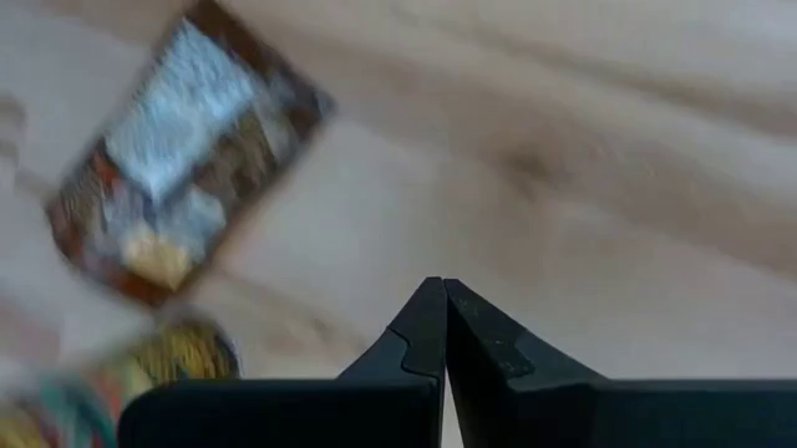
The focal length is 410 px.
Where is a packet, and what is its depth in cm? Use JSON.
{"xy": [187, 162], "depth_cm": 18.3}
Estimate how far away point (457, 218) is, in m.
0.16
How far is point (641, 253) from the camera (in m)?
0.15
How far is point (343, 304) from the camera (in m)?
0.18
